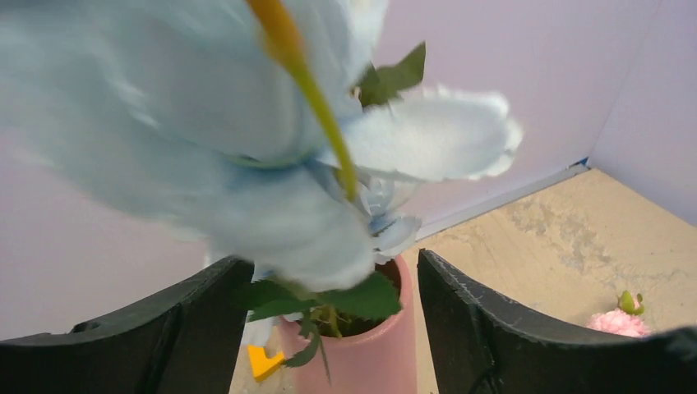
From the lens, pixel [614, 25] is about 539 mm away.
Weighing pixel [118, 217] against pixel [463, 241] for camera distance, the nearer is pixel [118, 217].
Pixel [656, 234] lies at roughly 573 mm from the camera.
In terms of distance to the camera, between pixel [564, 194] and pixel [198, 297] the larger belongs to pixel [564, 194].
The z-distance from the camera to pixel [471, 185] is 620 mm.
